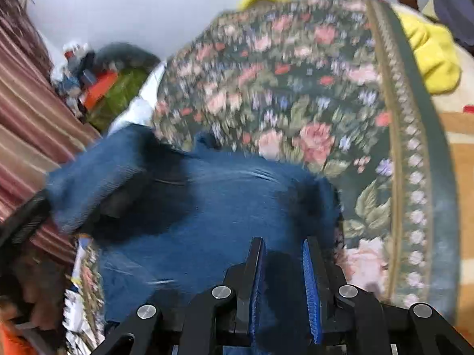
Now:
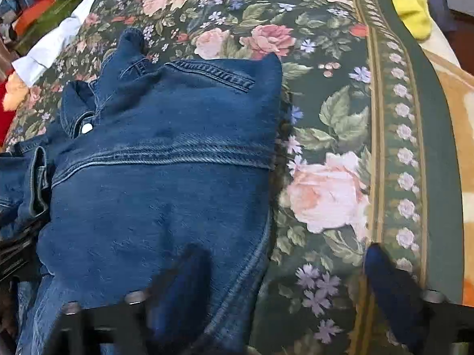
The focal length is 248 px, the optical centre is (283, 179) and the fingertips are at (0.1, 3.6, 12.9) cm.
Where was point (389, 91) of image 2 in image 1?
[406, 180]
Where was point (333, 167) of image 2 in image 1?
[363, 250]
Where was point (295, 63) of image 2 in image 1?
[336, 161]
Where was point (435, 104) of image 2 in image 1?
[444, 187]
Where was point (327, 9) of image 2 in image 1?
[357, 96]
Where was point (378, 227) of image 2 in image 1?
[391, 294]
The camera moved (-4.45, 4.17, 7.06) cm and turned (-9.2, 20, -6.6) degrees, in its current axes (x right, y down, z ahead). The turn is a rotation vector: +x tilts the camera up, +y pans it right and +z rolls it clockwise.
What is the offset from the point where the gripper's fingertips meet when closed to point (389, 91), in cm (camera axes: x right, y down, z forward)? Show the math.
In image 1: (406, 180)
Lens distortion: significant, but it mostly cancels in the depth
With the camera's turn undone = (406, 180) rotated by (9.2, -20, 6.6) degrees = (313, 150)
Disparity in x = 313 - 389 = -76 px
Pixels from centre = 313 - 283 = 30 px
Depth = (focal length × move right - pixels from centre × move ahead) / disparity = (248 × (-4.45) - 30 × 7.06) / (-76) = (-1103.6 - 211.8) / (-76) = -1315.4 / (-76) = 17.3 cm
Right of the camera ≈ 8.2 cm
Down from the camera ≈ -6.8 cm
From the fingertips = (right, down, depth) - fingertips = (8.2, -6.8, 17.3) - (0.1, 3.6, 12.9) = (8.1, -10.4, 4.4) cm
Between the fingers? no
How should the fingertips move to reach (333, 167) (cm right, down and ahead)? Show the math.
In image 1: (363, 250)
Lens distortion: too large to triangulate
Depth ≈ 16.4 cm
Right of the camera = (x - centre x) × depth / focal length = (333 - 283) × 16.4 / 248 = 3.3 cm
Down from the camera = (y - centre y) × depth / focal length = (167 - 179) × 16.4 / 248 = -0.8 cm
From the fingertips = (right, down, depth) - fingertips = (3.3, -0.8, 16.4) - (0.1, 3.6, 12.9) = (3.2, -4.4, 3.5) cm
Between the fingers? no
